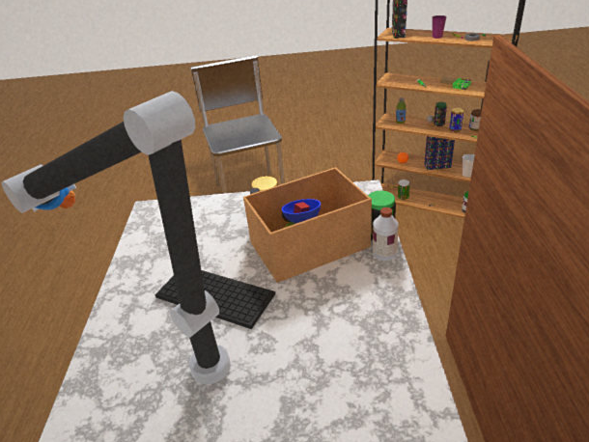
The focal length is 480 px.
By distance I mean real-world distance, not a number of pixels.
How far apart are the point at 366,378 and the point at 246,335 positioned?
309mm

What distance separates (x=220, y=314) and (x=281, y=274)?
196 millimetres

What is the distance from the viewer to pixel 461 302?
77.03 inches

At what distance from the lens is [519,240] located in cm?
137.0

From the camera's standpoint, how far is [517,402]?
4.879 feet

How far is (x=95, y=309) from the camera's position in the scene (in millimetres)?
1298

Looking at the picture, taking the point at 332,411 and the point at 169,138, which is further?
the point at 332,411

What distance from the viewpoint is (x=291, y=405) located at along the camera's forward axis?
101.9 centimetres

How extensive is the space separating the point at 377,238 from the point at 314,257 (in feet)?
0.590

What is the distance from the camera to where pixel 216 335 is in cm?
119.1

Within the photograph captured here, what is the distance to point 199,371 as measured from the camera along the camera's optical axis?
3.503ft

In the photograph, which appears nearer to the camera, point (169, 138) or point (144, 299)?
point (169, 138)

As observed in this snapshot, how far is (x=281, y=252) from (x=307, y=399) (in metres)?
0.387

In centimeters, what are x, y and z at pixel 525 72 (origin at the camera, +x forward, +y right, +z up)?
(125.1, 60.1, 38.5)

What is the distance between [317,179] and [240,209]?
31.2 centimetres

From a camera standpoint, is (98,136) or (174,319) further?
(174,319)

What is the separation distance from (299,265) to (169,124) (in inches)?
28.43

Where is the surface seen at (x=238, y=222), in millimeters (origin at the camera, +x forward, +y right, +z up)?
(1561, -179, -5)

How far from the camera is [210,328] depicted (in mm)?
1024

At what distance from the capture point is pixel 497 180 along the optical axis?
148.8 centimetres

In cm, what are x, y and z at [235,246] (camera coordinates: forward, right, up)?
(146.4, -18.0, -7.8)

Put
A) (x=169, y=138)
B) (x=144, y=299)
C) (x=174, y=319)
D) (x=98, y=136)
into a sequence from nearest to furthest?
(x=169, y=138)
(x=98, y=136)
(x=174, y=319)
(x=144, y=299)

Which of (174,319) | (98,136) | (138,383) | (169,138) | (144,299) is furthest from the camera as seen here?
(144,299)
